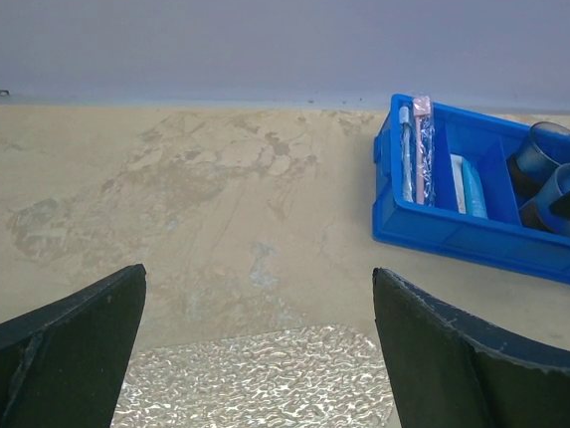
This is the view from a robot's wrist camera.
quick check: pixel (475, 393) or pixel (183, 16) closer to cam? Pixel (475, 393).
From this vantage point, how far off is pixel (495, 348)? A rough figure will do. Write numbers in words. Seven centimetres.
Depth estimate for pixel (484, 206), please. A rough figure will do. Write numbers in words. Fifty-three centimetres.
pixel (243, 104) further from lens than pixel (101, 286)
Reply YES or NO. YES.
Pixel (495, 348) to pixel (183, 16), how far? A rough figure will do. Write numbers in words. Fifty-four centimetres.
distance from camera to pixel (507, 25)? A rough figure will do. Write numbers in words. Fifty-nine centimetres.
